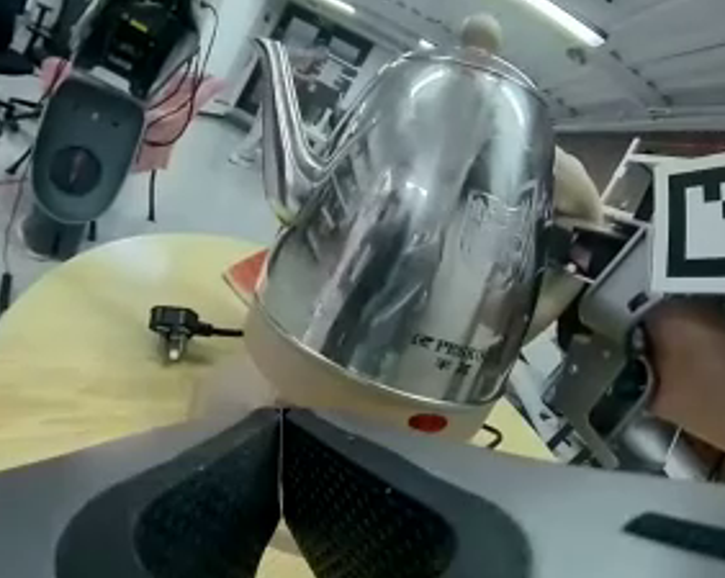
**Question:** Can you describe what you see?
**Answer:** A shiny silver kettle with a curved spout stands on a pale yellow table beside a black plug, with my gripper's jaws in the foreground and a cluttered room behind.

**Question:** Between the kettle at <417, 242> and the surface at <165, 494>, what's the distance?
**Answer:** ~13.6 cm.

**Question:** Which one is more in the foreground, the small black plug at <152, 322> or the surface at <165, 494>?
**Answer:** The surface at <165, 494>.

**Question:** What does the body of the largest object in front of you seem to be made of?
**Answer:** It seems to be made of shiny, polished metal.

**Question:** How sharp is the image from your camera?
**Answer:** Somewhat soft and blurry

